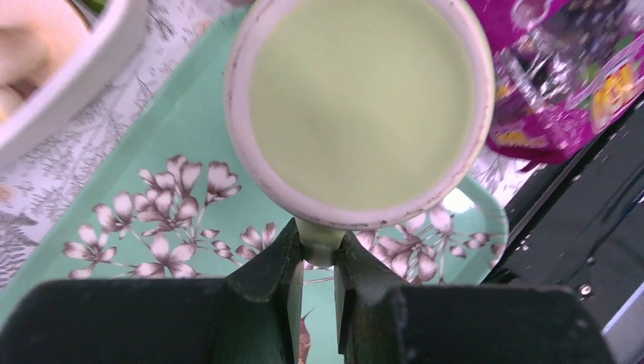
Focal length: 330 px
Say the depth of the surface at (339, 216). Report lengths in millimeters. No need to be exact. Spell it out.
seventy-seven millimetres
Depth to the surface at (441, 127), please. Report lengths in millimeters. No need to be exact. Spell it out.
seventy-one millimetres
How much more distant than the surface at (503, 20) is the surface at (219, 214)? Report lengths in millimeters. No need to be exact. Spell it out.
seventy millimetres
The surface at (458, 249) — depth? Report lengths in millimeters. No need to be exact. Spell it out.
two hundred ninety-four millimetres
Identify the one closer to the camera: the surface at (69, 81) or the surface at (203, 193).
the surface at (69, 81)
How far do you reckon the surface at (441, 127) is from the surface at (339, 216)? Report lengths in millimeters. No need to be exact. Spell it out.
thirty millimetres
